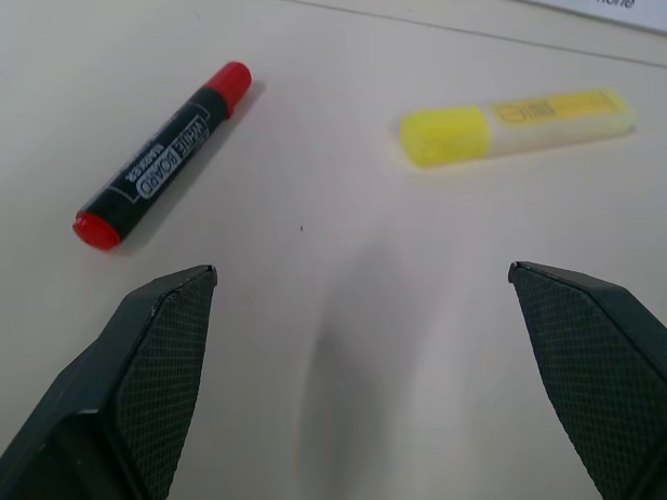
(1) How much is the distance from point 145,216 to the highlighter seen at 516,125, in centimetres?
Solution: 16.7 cm.
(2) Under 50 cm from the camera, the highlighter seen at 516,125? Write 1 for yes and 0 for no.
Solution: 1
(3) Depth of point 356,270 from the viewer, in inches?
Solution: 6.1 in.
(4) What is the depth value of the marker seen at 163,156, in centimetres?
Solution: 17.2 cm.
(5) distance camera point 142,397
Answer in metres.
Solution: 0.062 m.
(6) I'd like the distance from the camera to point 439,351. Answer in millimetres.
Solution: 136 mm.
